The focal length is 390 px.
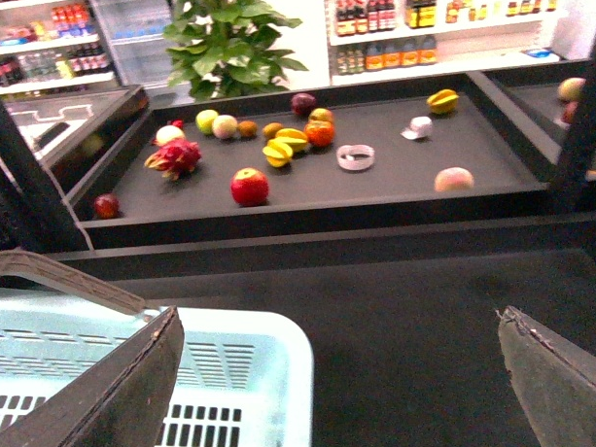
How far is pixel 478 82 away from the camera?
50.03 inches

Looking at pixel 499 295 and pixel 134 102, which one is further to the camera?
pixel 134 102

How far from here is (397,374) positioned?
0.575 metres

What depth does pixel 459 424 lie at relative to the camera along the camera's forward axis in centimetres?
50.8

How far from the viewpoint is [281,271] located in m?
0.776

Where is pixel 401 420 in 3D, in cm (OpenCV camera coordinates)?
(14.1, 27.0, 52.3)

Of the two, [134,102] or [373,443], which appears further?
[134,102]

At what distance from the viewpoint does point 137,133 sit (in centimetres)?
132.6

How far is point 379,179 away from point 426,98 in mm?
552

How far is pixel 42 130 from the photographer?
1211 millimetres

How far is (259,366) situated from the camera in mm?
374

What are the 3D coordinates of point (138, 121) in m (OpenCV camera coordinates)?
(-0.570, -0.363, 1.385)

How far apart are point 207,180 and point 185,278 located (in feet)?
1.297

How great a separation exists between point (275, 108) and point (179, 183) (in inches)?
20.95

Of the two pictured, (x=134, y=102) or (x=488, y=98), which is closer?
(x=488, y=98)

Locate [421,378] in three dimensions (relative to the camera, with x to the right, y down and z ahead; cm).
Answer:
(18.2, 22.9, 56.5)

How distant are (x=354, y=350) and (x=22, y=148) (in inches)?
28.00

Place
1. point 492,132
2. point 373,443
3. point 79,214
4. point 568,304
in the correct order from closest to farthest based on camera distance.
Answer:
point 373,443 → point 568,304 → point 79,214 → point 492,132

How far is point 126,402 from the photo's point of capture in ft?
0.241

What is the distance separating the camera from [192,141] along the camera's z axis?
1337mm

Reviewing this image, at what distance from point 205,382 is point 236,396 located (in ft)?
0.128

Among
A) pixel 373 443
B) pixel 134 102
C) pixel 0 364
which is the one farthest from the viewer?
pixel 134 102
